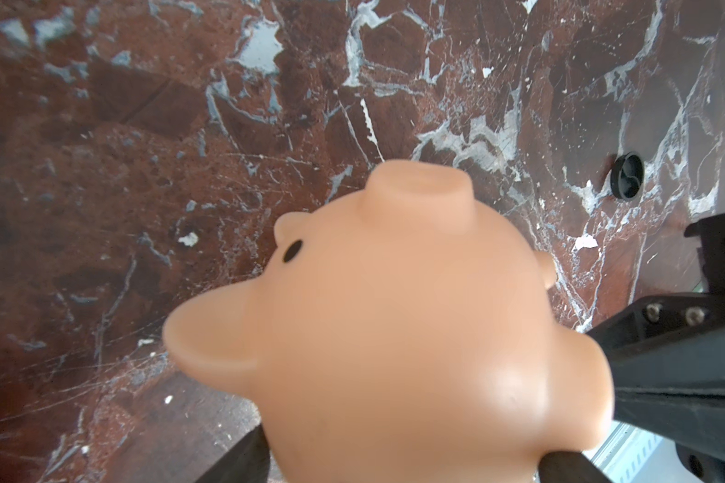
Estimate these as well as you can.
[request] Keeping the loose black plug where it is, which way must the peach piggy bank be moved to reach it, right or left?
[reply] right
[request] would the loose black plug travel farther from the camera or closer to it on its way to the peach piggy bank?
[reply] closer
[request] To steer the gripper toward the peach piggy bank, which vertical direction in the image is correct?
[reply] up
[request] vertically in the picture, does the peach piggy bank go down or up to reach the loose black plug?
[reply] up
